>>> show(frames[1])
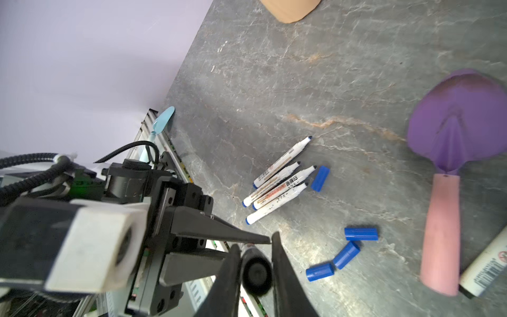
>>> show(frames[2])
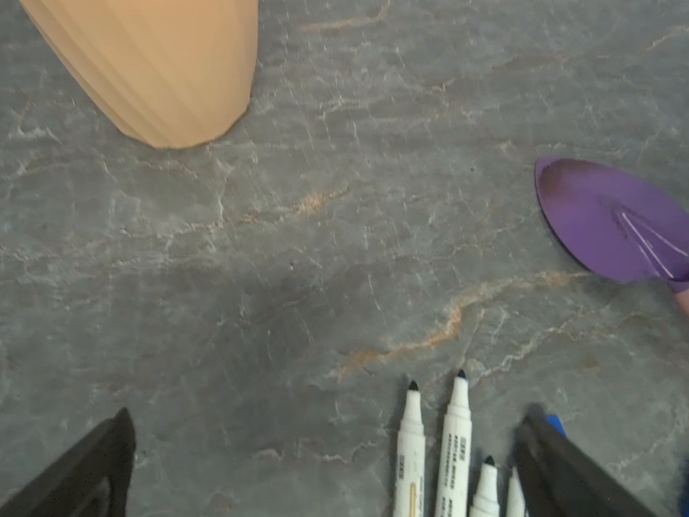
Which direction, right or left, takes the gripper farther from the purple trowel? Left
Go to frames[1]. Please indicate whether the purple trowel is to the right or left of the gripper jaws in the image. Right
